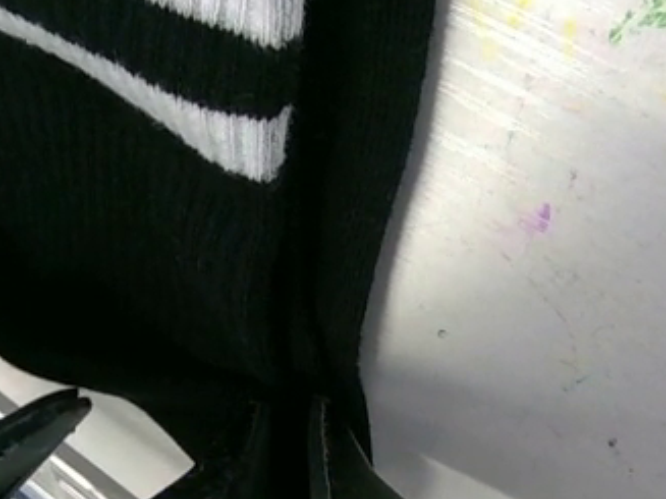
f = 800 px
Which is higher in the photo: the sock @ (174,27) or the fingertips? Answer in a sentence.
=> In the photo, the sock @ (174,27) appears higher than the fingertips.
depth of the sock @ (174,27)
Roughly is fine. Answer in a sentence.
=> In camera coordinates, the sock @ (174,27) has a depth of 3 inches.
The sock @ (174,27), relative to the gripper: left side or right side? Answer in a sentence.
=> In this image, the sock @ (174,27) sits on the gripper's left.
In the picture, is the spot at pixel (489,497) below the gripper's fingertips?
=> Yes.
